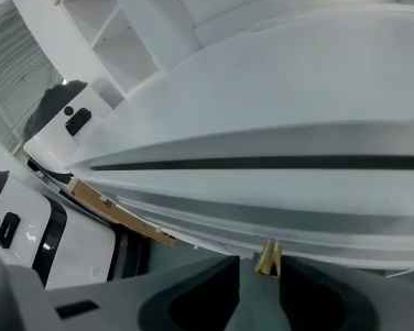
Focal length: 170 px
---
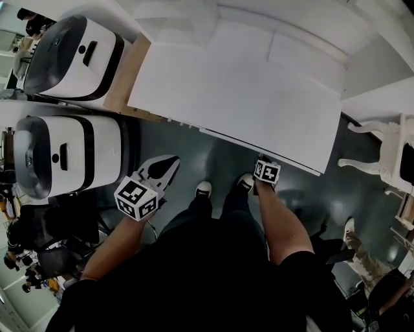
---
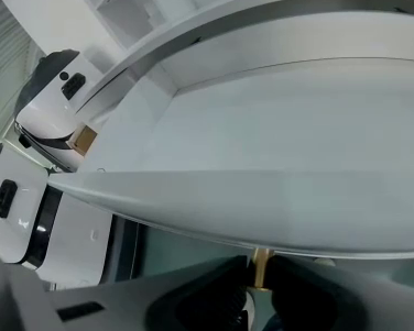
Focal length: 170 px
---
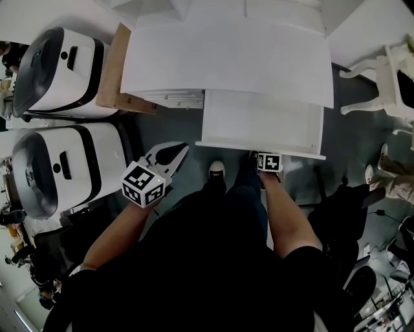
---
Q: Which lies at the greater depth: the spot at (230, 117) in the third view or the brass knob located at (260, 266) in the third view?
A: spot at (230, 117) in the third view
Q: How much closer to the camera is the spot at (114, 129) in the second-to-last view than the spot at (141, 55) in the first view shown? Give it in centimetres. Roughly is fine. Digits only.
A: 40
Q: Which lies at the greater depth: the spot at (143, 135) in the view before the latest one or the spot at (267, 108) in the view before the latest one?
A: spot at (143, 135) in the view before the latest one
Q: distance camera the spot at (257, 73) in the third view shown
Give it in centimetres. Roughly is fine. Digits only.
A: 25
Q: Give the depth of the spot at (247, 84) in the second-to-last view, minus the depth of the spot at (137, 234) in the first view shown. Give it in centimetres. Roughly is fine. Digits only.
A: -86
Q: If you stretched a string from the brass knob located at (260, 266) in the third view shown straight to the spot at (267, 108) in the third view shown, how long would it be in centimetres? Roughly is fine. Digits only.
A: 18
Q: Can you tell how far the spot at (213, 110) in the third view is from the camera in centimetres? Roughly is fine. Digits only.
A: 26
